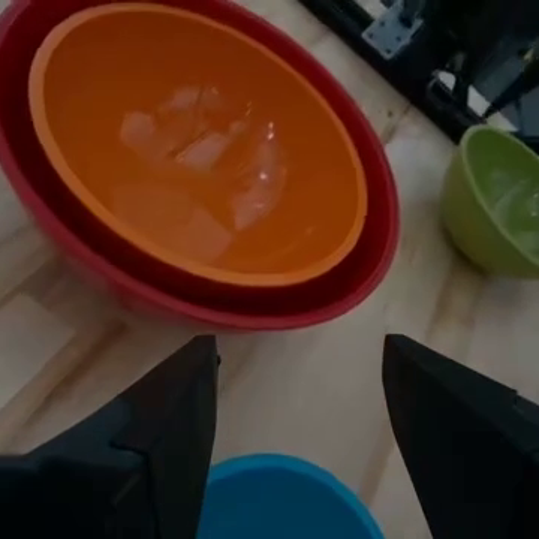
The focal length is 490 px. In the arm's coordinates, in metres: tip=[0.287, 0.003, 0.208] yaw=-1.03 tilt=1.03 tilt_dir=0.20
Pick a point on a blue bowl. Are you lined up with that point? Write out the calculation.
Blue bowl: pixel (285, 502)
Where the gripper would land, going straight down: (88, 501)
Gap right in the image ~ 0.097 m
Gap up in the image ~ 0.001 m
Image right, in the arm's axes = (cos(yaw), sin(yaw)) = (cos(-1.03), sin(-1.03)) = (0.515, -0.857)
Image up, in the arm's axes = (-sin(yaw), cos(yaw)) = (0.857, 0.515)
Move = gap right * image right + gap up * image up = 0.097 * (0.515, -0.857) + 0.001 * (0.857, 0.515) = (0.051, -0.083) m
Target = tip + move = (0.287, 0.003) + (0.051, -0.083) = (0.338, -0.080) m
Length of the move = sqrt(0.051**2 + (-0.083)**2) = 0.097 m
Lined up (within 0.02 m)? 0.097 >= 0.02, so no
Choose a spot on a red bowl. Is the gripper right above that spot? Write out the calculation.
Red bowl: pixel (23, 165)
Where the gripper would land, going straight down: (88, 501)
Gap right in the image ~ -0.080 m
Gap up in the image ~ 0.127 m
Image right, in the arm's axes = (cos(yaw), sin(yaw)) = (cos(-1.03), sin(-1.03)) = (0.515, -0.857)
Image up, in the arm's axes = (-sin(yaw), cos(yaw)) = (0.857, 0.515)
Move = gap right * image right + gap up * image up = -0.080 * (0.515, -0.857) + 0.127 * (0.857, 0.515) = (0.068, 0.134) m
Target = tip + move = (0.287, 0.003) + (0.068, 0.134) = (0.355, 0.137) m
Length of the move = sqrt(0.068**2 + 0.134**2) = 0.150 m
Lined up (within 0.02 m)? 0.150 >= 0.02, so no
